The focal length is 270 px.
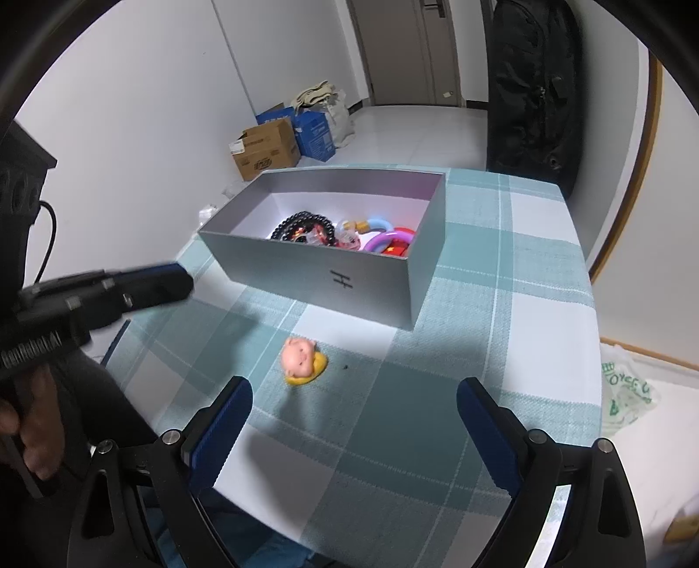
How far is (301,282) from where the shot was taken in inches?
7.14

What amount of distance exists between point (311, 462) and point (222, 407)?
0.246 ft

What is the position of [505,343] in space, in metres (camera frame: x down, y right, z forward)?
(0.036, 0.097, 0.144)

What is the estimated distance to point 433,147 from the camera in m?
1.292

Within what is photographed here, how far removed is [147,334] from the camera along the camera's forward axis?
0.221 meters

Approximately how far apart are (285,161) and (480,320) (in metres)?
1.127

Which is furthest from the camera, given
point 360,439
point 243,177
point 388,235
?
point 243,177

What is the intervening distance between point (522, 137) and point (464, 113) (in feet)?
6.135

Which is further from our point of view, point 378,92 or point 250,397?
point 378,92

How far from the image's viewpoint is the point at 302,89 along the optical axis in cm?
141.9

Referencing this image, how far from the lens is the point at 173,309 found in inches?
9.28

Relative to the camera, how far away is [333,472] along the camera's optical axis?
0.387 ft

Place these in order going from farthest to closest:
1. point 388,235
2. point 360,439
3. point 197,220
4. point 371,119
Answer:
point 371,119, point 197,220, point 388,235, point 360,439

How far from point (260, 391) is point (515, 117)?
486 mm

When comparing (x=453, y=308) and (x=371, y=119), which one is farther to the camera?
(x=371, y=119)

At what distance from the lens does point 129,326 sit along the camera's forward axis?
23.8cm

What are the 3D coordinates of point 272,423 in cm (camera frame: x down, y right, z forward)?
(8.4, -4.7, 14.4)

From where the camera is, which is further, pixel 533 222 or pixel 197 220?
pixel 197 220

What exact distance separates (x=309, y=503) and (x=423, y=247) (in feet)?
0.511

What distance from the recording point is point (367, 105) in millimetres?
2156

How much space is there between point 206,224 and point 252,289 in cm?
7.1

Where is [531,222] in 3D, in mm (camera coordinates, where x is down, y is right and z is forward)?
(-62, 171, 209)

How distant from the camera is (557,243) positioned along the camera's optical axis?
18.4 cm
